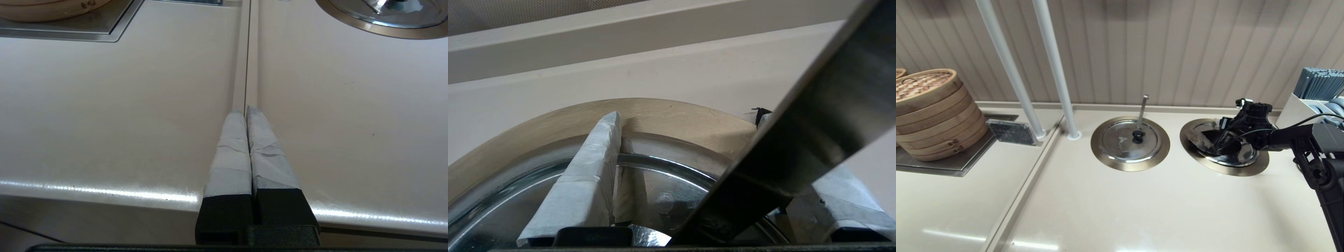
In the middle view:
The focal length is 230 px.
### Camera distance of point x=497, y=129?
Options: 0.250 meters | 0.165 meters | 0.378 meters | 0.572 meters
0.165 meters

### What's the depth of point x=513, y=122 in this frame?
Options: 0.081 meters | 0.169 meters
0.169 meters

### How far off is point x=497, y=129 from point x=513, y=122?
0.012 meters

